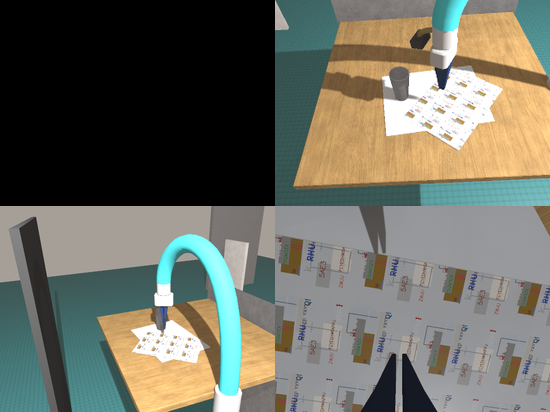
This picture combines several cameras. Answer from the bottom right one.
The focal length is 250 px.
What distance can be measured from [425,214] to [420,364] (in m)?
0.14

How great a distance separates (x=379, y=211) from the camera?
21.3 centimetres

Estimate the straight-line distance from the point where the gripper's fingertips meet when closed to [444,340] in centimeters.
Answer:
8.4

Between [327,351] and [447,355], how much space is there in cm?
11.2

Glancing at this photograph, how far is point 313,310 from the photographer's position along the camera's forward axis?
22.4 cm

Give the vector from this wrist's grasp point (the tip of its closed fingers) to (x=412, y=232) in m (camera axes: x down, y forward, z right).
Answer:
(-0.103, 0.054, 0.009)

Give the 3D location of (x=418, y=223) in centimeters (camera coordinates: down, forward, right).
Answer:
(-7.3, 21.7, 0.6)

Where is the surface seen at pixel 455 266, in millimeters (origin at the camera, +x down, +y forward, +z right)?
(-38, 226, 38)

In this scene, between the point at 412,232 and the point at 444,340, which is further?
the point at 444,340

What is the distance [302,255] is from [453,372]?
17.3 cm

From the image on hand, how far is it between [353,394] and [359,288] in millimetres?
103

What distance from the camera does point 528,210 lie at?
22.2 cm

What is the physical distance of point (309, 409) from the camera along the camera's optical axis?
242 mm

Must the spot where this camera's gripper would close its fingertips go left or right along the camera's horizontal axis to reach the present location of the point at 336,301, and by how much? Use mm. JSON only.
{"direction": "left", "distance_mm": 59}

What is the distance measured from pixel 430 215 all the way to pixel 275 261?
13.8 centimetres

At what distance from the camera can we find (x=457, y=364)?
0.24 m

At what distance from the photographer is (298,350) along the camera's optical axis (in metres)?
0.23

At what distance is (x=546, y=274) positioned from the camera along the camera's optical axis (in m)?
0.23

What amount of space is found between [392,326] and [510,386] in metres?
0.13

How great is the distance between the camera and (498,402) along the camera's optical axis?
255mm

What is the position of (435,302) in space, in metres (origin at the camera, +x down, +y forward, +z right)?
(-0.005, 0.231, 0.021)

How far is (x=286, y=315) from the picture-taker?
22.3 cm
